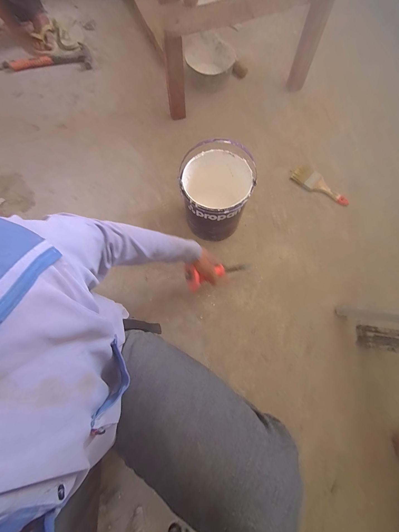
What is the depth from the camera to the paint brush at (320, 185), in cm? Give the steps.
Opposite edges: (294, 170), (348, 204)
True size across the view ~ 22.2 cm
Apparent size = sqrt((348 - 294)**2 + (204 - 170)**2) = 64 px
Focal length ~ 220 px
Depth = focal length * true size / apparent size = 220 * 22.2 / 64 = 76.3 cm
